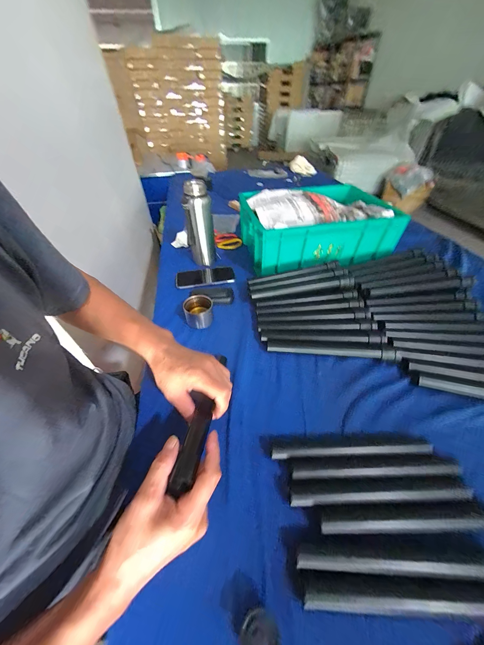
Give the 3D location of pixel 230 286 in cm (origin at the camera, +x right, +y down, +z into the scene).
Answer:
(-3.2, -9.8, 60.2)

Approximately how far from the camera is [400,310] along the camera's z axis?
1.651 ft

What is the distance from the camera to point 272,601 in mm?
222

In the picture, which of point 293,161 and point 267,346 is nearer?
point 267,346

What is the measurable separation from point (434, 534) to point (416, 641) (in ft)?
0.30

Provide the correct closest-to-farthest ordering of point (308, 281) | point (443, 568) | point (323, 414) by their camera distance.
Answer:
point (443, 568), point (323, 414), point (308, 281)

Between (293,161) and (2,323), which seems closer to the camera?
(2,323)

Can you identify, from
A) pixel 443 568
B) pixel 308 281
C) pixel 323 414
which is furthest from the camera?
pixel 308 281

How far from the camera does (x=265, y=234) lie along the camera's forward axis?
529 mm

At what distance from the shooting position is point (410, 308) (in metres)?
0.51

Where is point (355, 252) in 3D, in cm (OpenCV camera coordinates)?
(31.7, -19.4, 62.0)

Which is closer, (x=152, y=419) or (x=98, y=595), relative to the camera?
(x=98, y=595)

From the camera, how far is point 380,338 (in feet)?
1.46

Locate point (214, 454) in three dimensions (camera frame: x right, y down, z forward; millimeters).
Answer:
(-30, 148, 250)

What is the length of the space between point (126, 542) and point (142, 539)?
16mm

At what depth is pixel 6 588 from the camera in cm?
19.4

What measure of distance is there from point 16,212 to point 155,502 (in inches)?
12.44

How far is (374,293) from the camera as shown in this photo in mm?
535

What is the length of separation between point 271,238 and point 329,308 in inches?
8.48

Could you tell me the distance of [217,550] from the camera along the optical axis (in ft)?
0.84

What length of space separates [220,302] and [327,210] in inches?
15.36

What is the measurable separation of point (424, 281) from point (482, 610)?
1.760 ft

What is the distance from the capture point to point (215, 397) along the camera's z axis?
0.28 meters
